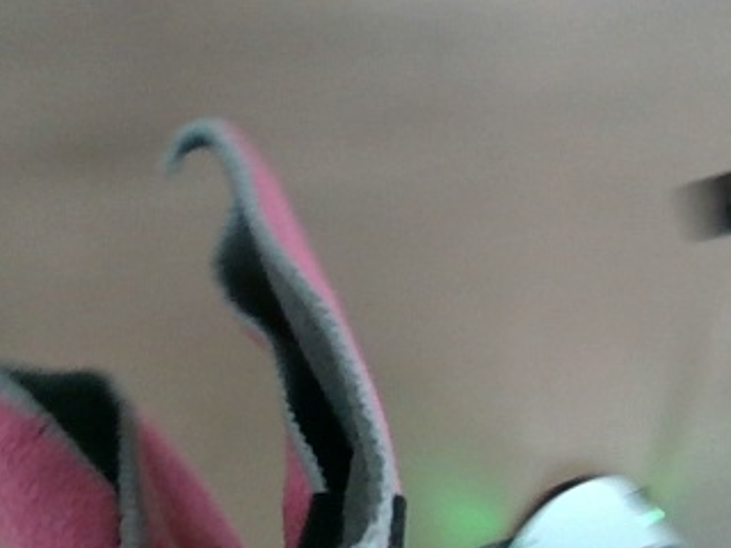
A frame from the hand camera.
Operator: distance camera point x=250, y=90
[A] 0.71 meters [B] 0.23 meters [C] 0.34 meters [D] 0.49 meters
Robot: D
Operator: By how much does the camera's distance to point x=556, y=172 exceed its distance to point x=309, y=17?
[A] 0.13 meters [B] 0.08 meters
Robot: A
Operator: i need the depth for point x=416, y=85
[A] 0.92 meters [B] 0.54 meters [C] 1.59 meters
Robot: B
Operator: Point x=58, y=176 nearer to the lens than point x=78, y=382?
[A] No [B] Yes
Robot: A
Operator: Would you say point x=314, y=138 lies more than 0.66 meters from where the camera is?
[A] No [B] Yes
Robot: A
